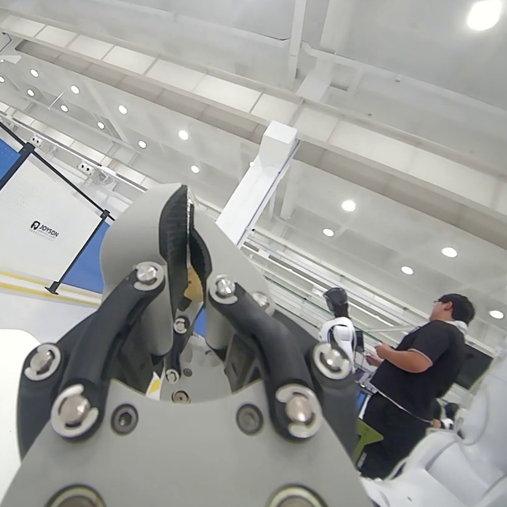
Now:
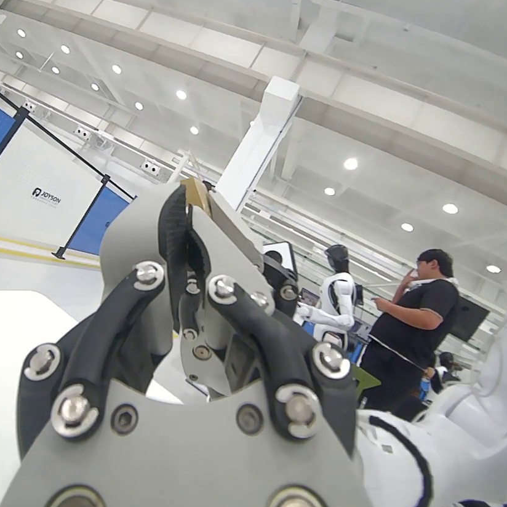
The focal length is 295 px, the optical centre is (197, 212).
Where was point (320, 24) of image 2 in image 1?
[316, 74]
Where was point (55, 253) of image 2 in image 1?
[48, 288]
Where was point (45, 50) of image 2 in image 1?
[56, 90]
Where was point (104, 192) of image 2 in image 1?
[102, 227]
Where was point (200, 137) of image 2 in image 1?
[200, 176]
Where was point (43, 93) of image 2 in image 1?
[51, 129]
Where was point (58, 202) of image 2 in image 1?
[55, 235]
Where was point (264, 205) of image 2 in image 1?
[263, 245]
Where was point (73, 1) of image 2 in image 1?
[85, 47]
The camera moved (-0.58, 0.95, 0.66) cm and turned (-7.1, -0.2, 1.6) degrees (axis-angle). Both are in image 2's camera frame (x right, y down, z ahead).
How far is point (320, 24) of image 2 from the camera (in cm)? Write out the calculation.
Match in image 1: (316, 74)
Lens distortion: too large to triangulate
Estimated depth ≈ 349.0 cm
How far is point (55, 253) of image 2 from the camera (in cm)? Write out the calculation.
Match in image 1: (48, 288)
Lens distortion: small
With the camera's turn undone = (48, 288) rotated by (7.1, 0.2, -1.6) degrees = (55, 254)
Shift in y = 254 - 253 = 1 px, too small to triangulate
Estimated depth ≈ 346.2 cm
